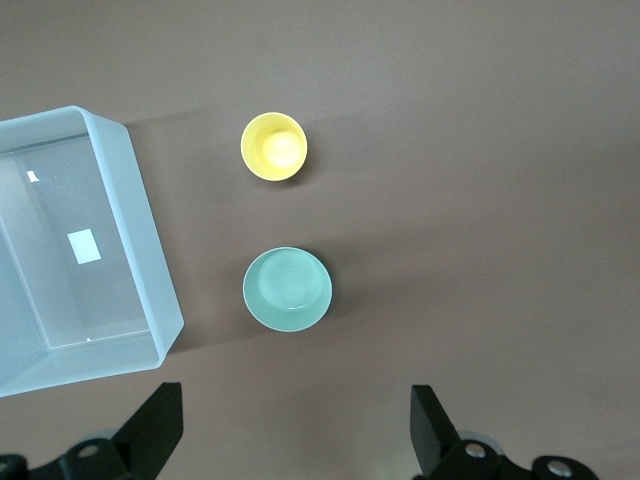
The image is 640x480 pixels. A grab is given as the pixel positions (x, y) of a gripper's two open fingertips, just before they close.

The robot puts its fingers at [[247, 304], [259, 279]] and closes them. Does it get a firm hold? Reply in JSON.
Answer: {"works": false, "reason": "slips"}

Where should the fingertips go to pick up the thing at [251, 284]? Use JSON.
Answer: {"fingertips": [[312, 294], [335, 302]]}

